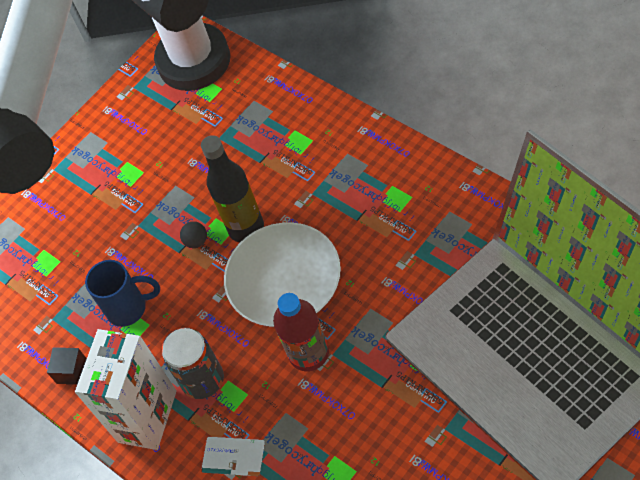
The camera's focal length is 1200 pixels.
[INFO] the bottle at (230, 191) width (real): 0.06 m
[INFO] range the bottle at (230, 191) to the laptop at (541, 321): 0.49 m
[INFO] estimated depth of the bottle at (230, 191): 1.78 m
